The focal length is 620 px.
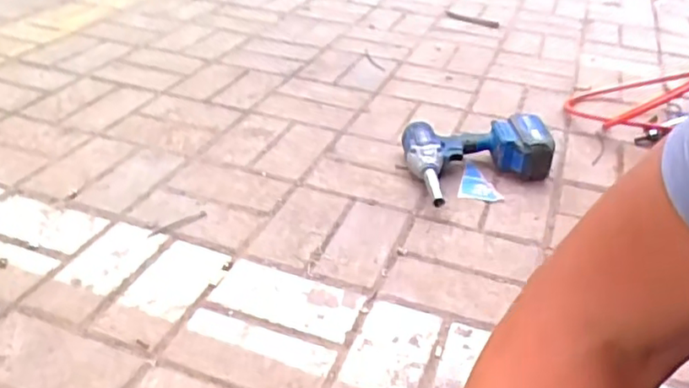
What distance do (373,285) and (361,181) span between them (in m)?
0.241

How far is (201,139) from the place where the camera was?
108.0 centimetres

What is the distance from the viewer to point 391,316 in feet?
2.461

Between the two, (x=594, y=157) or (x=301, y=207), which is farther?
(x=594, y=157)

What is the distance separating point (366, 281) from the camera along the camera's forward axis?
801 millimetres

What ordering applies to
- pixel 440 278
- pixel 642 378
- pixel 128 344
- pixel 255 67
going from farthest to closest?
pixel 255 67, pixel 440 278, pixel 128 344, pixel 642 378

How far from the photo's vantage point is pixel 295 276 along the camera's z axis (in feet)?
2.657

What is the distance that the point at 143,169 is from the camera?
3.236 feet

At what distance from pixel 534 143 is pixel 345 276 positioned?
391 millimetres

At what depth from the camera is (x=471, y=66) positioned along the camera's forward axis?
1.315 meters

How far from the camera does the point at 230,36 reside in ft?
4.688

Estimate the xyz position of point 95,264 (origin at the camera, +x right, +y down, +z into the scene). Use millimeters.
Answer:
(-321, 91, 797)

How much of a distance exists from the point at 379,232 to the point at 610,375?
0.627m

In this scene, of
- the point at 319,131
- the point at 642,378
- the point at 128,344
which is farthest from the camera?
the point at 319,131

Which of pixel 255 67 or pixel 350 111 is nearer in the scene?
pixel 350 111

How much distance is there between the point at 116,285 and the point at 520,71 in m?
0.924

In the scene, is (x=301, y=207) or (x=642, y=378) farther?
(x=301, y=207)

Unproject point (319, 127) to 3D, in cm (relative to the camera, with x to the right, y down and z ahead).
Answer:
(-4.4, -11.8, 110.3)

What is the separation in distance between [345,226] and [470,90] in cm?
49.5

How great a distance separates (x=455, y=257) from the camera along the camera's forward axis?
853mm

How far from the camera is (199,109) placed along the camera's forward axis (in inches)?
45.28

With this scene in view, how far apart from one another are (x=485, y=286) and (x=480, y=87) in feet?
1.852

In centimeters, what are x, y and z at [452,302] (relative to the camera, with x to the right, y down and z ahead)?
(13.6, 13.7, 78.1)
